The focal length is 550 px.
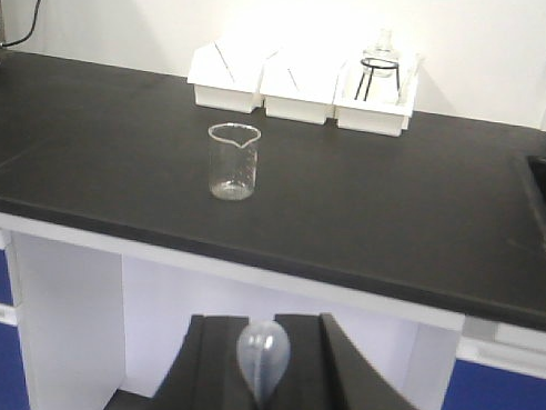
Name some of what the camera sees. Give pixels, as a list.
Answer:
- transparent pipette (263,358)

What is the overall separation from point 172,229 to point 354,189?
0.32 m

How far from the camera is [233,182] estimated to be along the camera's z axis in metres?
0.80

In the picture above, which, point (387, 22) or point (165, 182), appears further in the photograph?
point (387, 22)

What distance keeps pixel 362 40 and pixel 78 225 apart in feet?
2.68

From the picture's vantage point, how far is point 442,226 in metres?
0.80

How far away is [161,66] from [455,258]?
0.97 m

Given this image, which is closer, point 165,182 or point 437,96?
point 165,182

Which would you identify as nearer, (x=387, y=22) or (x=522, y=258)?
(x=522, y=258)

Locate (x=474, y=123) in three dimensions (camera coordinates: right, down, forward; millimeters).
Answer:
(453, -182, 1249)

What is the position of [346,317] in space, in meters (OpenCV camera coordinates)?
(0.154, 0.233, 1.141)

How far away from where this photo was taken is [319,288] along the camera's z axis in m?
0.69

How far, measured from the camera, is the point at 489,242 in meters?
0.77

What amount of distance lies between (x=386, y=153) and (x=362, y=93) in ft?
0.70

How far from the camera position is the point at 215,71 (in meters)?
1.25

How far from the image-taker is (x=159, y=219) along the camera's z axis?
0.74m

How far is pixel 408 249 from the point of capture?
731 millimetres

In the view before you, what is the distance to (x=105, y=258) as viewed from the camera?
1155 millimetres
